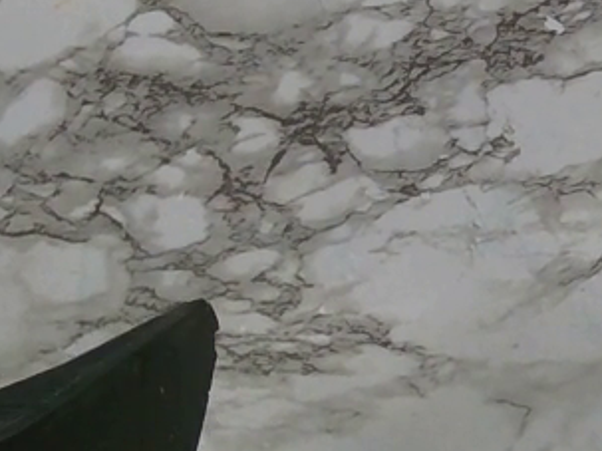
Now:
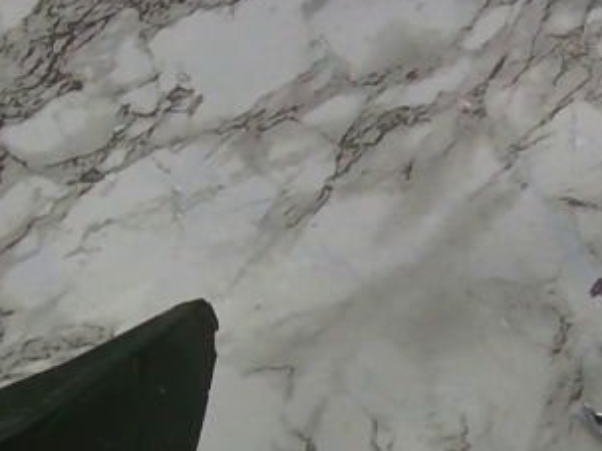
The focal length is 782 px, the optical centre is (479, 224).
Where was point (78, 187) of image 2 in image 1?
[396, 196]
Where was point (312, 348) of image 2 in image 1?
[552, 397]
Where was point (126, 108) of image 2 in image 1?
[454, 141]
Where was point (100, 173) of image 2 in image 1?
[417, 190]
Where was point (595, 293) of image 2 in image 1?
out of view
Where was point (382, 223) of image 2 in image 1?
out of view
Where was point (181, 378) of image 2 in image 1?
on the gripper
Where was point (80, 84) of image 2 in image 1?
[423, 110]
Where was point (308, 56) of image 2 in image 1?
out of view
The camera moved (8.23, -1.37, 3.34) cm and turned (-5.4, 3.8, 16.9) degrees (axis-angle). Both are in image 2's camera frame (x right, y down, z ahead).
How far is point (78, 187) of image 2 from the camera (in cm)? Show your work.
In image 1: (396, 196)
Lens distortion: small
With the camera's turn undone = (396, 196) rotated by (5.4, -3.8, -16.9) degrees = (328, 156)
Disparity in x = 328 − 78 = 250 px
Pixels from centre = 328 − 479 = -151 px
Depth = (focal length × move right − pixels from centre × move ahead) ÷ disparity = (782 × 8.23 − (-151) × 3.34) ÷ 250 = (6435.86 − (-504.34)) ÷ 250 = 6940.2 ÷ 250 = 27.8 cm
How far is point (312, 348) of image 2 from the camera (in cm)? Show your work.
In image 1: (552, 397)
Lens distortion: small
With the camera's turn undone = (552, 397) rotated by (5.4, -3.8, -16.9) degrees = (535, 301)
Disparity in x = 535 − 312 = 223 px
Pixels from centre = 535 − 479 = 56 px
Depth = (focal length × move right − pixels from centre × move ahead) ÷ disparity = (782 × 8.23 − 56 × 3.34) ÷ 223 = (6435.86 − 187.04) ÷ 223 = 6248.82 ÷ 223 = 28.0 cm
